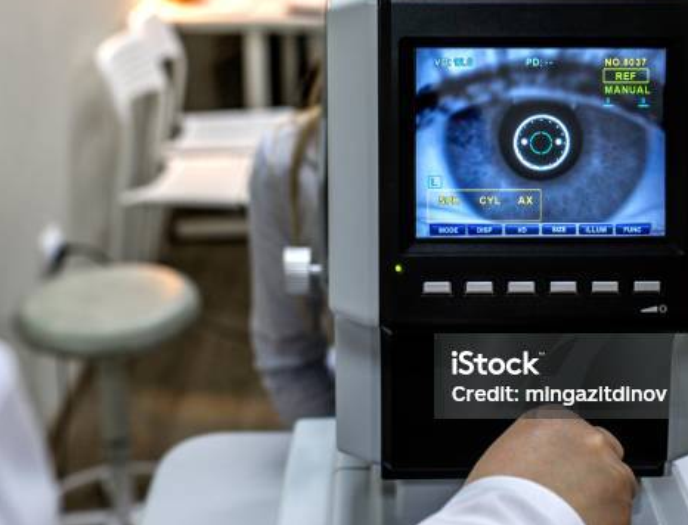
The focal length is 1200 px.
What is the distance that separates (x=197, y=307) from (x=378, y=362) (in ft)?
4.90

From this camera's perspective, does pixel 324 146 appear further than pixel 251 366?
No

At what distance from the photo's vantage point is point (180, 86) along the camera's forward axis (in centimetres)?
343

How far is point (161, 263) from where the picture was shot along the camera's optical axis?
3590 millimetres

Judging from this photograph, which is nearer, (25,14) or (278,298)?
(278,298)

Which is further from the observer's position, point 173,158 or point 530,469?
point 173,158

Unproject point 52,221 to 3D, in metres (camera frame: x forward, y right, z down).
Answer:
(2.70, -0.66, -0.09)

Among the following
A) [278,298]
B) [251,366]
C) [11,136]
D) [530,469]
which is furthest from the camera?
[251,366]

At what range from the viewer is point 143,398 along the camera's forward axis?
9.23 ft

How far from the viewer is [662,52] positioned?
2.14ft

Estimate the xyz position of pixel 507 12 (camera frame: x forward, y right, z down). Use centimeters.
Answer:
(65, 9, -14)

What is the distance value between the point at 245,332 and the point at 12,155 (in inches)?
36.2

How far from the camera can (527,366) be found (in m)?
0.71

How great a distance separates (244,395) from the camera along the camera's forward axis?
2.81 meters

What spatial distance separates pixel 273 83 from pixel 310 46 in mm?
426

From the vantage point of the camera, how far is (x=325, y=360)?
1369mm

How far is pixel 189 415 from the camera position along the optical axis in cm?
274

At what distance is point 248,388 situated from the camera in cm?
285

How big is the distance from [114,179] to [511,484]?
2.68 metres

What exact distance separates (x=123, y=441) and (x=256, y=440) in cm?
110

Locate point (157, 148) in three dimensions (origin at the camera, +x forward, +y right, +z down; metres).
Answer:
(3.05, -0.47, -0.29)

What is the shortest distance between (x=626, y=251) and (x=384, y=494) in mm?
242

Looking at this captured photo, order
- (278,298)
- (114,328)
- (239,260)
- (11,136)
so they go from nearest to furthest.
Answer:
(278,298) → (114,328) → (11,136) → (239,260)
